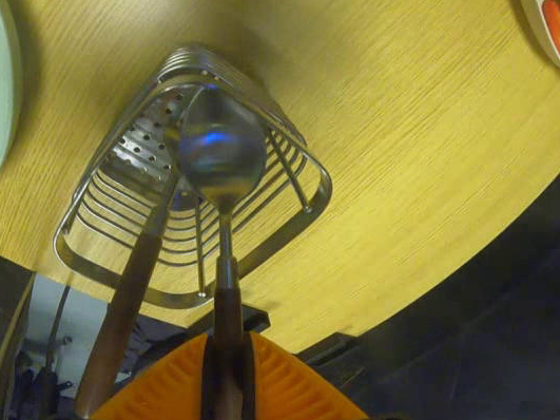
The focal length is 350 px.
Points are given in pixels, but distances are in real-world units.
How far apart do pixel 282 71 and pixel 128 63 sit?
3.56 inches

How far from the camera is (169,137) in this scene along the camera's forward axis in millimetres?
197

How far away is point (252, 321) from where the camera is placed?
0.350m

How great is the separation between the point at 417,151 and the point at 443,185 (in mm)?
54

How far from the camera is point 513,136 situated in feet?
0.838

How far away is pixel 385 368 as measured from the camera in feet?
2.237

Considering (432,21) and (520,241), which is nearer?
(432,21)

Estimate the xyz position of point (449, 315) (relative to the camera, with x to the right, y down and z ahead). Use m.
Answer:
(0.357, 0.245, 0.625)

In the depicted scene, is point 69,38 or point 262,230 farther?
point 262,230

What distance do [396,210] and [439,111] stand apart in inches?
4.11

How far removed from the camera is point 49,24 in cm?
13.5

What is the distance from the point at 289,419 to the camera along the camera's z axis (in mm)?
80

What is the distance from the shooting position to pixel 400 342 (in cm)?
68.1

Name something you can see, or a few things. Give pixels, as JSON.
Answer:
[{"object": "spoon", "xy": [220, 148]}, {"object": "wire cutlery holder", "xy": [287, 158]}, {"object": "fork", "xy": [126, 305]}]

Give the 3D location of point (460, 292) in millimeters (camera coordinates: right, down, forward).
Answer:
(374, 192, 623)

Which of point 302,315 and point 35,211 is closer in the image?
point 35,211

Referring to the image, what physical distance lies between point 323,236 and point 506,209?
0.218 meters

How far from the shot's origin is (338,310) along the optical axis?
391mm
